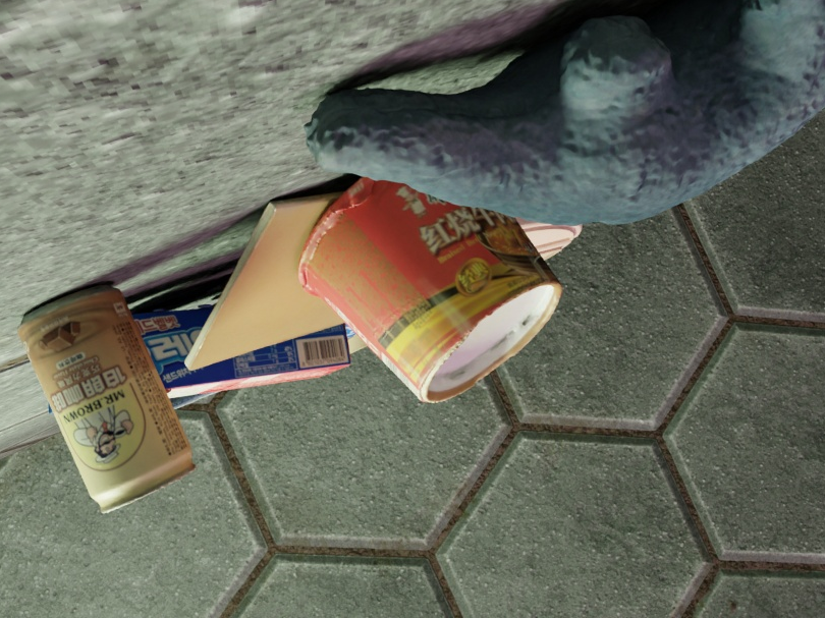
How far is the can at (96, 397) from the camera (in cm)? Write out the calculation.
Edge pixels: (60, 295), (150, 492)
Physical size ≈ 12.1 cm
Size in the image = √((150 - 60)² + (492 - 295)²) = 217 px
Focal length ≈ 930 px
Depth = focal length · physical size / size in the image = 930 · 12.1 / 217 = 51.9 cm
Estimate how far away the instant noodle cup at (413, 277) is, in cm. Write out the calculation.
Edge pixels: (348, 189), (518, 352)
Physical size ≈ 14.4 cm
Size in the image = √((518 - 348)² + (352 - 189)²) = 236 px
Depth = focal length · physical size / size in the image = 930 · 14.4 / 236 = 56.7 cm
